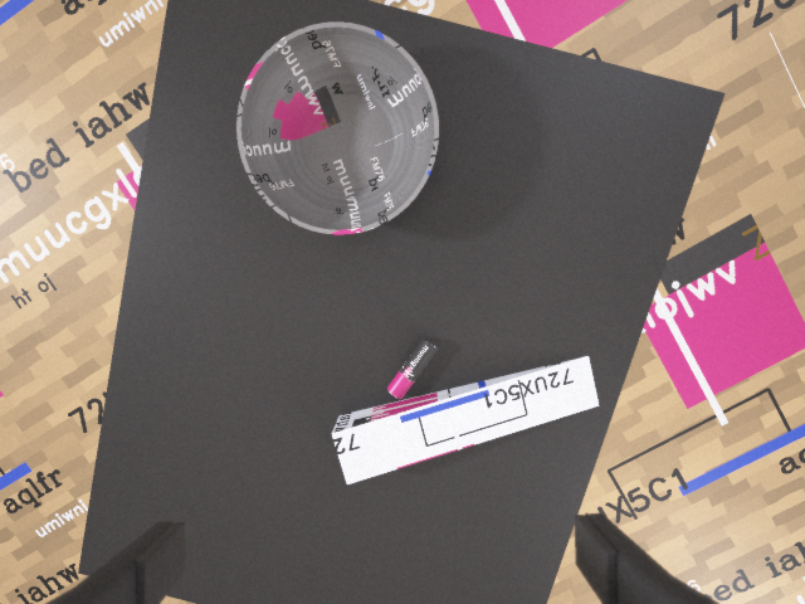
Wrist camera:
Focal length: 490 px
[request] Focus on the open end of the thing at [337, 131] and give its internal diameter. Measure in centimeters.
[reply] Roughly 12.6 centimetres.
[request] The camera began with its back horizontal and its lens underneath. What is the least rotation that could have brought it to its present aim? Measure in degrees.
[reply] Roughly 10°.
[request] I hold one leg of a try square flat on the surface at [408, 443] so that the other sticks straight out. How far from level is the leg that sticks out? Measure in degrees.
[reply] Roughly 80°.
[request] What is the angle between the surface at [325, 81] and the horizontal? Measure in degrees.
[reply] Roughly 47°.
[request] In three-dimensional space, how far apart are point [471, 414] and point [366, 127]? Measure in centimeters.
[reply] Roughly 22.8 centimetres.
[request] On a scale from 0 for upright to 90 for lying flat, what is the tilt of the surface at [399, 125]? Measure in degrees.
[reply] Roughly 44°.
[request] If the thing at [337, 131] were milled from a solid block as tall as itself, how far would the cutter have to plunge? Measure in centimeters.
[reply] Roughly 4.5 centimetres.
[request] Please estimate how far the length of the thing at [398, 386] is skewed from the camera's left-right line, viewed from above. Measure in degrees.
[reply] Roughly 55°.
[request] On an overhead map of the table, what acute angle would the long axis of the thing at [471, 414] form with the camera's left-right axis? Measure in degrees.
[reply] Roughly 15°.
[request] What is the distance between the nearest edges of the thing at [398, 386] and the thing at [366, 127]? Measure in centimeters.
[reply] Roughly 9.7 centimetres.
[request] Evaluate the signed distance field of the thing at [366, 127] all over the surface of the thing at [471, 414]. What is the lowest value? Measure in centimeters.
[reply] Roughly 13.9 centimetres.
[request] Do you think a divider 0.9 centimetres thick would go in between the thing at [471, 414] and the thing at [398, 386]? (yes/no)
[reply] No.
